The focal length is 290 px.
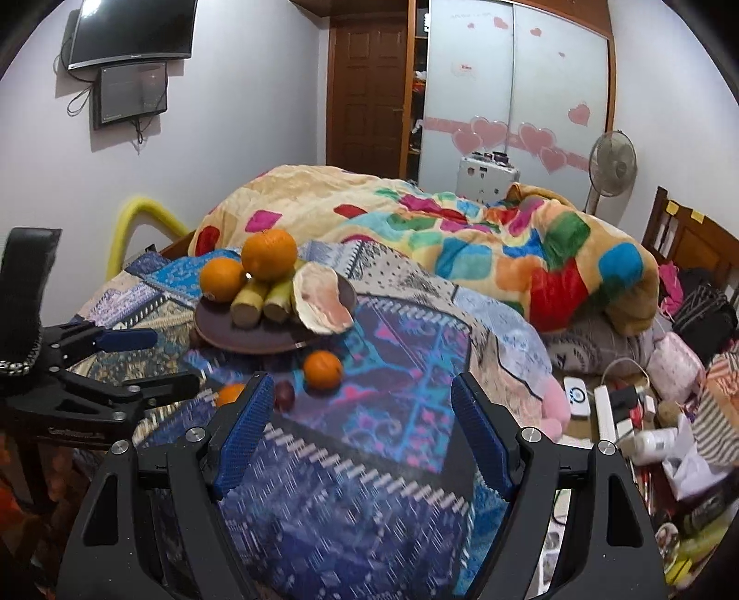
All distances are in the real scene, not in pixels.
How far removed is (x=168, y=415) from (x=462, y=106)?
218.4 cm

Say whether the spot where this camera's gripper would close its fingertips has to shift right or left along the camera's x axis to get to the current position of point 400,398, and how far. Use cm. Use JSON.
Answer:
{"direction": "right", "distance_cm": 3.2}

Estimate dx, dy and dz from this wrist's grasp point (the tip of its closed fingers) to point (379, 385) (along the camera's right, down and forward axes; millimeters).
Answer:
(16, 35, 121)

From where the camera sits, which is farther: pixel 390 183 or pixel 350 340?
pixel 390 183

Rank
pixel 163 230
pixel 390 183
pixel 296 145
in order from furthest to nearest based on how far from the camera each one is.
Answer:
pixel 296 145 > pixel 163 230 > pixel 390 183

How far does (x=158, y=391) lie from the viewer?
126 mm

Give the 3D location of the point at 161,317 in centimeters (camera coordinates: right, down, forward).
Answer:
(-26.7, 1.6, 31.6)

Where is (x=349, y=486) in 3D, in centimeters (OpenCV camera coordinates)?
(-0.8, 12.5, 17.0)

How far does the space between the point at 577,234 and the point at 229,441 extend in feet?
2.234

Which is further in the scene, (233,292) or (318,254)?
(318,254)

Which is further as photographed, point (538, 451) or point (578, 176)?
point (578, 176)

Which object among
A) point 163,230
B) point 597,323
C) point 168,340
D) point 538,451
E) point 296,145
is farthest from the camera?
point 296,145

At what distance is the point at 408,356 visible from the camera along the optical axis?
28.0 cm

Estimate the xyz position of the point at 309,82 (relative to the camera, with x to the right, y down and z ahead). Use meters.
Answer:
(-0.486, -2.105, 2.055)

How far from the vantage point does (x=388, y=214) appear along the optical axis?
70.3 centimetres

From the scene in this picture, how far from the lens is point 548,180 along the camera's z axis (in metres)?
1.562

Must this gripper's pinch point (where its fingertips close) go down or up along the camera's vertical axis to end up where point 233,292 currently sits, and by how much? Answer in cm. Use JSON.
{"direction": "up", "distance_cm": 5.2}

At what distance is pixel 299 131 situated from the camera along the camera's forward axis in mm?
2195

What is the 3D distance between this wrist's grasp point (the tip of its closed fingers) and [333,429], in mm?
104

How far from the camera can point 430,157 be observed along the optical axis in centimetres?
182.8

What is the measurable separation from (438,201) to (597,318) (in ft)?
2.384

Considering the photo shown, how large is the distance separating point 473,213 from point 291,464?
3.306 ft

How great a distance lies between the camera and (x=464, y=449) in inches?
7.77

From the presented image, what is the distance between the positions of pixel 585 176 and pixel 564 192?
23.5 cm

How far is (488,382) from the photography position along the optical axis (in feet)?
1.282

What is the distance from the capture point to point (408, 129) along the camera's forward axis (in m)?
1.755

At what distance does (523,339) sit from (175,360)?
21.30 inches
